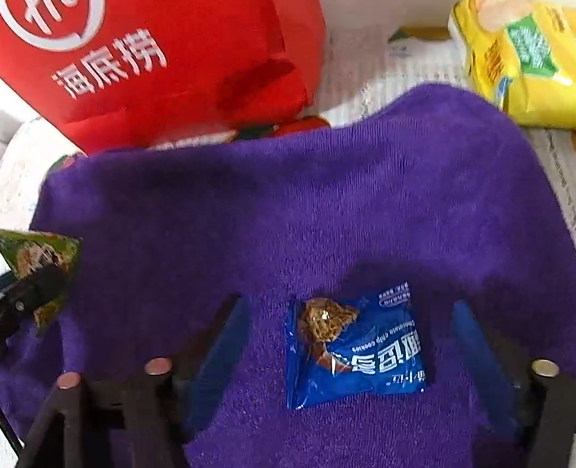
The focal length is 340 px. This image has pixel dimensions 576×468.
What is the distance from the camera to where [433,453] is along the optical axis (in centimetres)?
11.8

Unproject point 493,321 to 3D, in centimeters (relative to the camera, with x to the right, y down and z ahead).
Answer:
(7.9, 3.6, 11.0)

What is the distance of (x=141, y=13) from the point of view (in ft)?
0.415

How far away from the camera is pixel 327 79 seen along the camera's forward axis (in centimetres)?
22.5

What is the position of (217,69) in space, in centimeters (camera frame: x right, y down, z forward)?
(-4.2, -8.8, 16.5)

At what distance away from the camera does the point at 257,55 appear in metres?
0.156

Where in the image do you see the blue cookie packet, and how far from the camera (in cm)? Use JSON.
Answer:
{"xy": [355, 346], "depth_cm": 13.6}

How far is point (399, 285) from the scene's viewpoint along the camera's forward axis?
0.148 m

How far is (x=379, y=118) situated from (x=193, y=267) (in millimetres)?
130

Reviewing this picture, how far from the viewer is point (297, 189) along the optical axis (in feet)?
0.575

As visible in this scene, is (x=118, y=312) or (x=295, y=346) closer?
(x=295, y=346)

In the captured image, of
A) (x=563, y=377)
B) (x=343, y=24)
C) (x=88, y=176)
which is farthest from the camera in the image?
(x=343, y=24)

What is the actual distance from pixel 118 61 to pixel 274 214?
12.9 centimetres

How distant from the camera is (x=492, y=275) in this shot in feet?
0.387

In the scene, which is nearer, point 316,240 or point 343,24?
point 316,240

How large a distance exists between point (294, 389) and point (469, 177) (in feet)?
0.406

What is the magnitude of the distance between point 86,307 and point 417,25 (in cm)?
33.1

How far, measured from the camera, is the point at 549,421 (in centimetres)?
4.6
